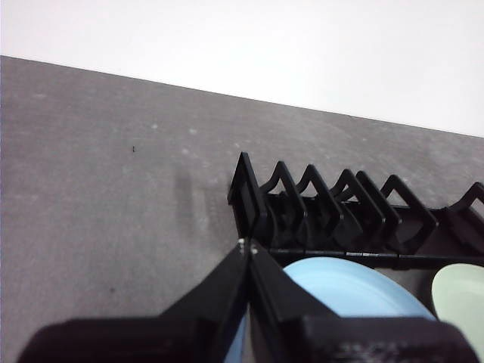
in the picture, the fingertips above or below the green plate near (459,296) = above
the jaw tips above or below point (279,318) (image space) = above
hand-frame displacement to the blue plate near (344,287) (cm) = right 11.0 / down 17.9 / forward 21.1
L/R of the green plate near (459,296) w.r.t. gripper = right
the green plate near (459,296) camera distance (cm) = 43.3
